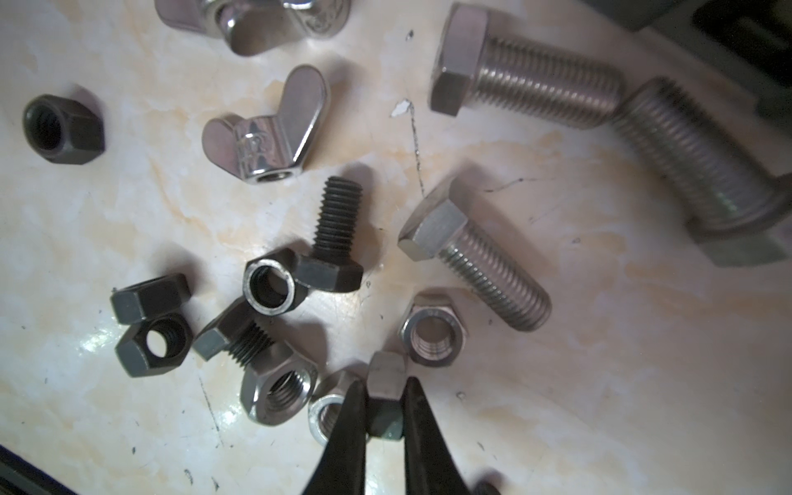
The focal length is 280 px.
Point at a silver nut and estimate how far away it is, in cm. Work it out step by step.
Position in the image: (433, 334)
Edges: (414, 298), (448, 365)
Size in pixels = √((448 - 414)² + (365 - 298)²) = 75 px
True size ≈ 2.5 cm
Distance = focal length × true size / size in pixels = 280 × 2.5 / 75 = 9.3 cm
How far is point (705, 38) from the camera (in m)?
0.070
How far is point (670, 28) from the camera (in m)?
0.073
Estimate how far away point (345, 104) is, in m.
0.096
